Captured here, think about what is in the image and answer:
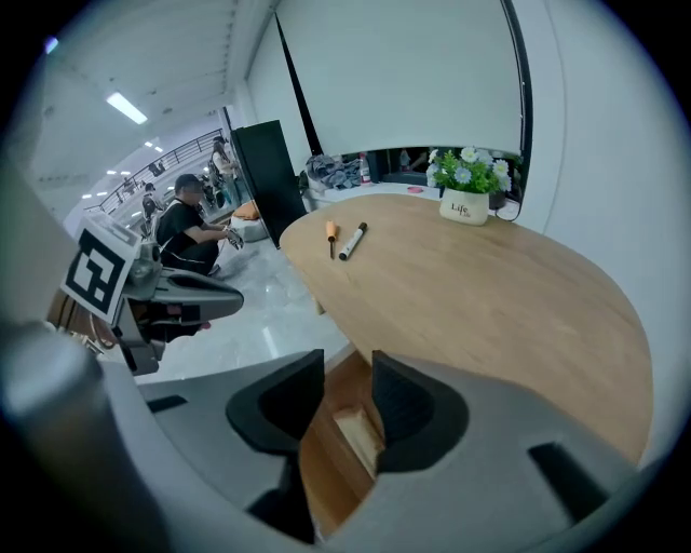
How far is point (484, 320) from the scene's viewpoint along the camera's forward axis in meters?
0.167

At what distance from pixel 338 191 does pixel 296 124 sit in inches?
45.51

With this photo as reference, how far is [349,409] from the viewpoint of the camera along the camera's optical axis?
214mm

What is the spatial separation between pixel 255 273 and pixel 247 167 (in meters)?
0.852

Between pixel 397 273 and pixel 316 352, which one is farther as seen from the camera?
pixel 397 273

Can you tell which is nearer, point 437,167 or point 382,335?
point 382,335

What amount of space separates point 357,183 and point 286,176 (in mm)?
625

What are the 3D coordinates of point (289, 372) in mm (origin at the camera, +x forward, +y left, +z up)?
(70, 28, -49)

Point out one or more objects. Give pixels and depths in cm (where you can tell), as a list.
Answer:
- person (190, 231)
- screwdriver (332, 239): 38.6 cm
- pale block (355, 432)
- open drawer (335, 444)

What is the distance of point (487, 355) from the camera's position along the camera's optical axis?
135 mm

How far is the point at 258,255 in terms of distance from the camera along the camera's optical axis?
4.836ft

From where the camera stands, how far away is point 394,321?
0.198m

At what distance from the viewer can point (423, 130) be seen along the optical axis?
586 mm

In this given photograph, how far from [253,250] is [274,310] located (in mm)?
1046

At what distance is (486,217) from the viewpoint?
12.50 inches

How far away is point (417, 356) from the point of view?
0.158 meters

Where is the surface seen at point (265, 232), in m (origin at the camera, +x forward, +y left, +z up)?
(1.708, 0.930, 0.451)

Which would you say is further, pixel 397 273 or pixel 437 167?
pixel 437 167
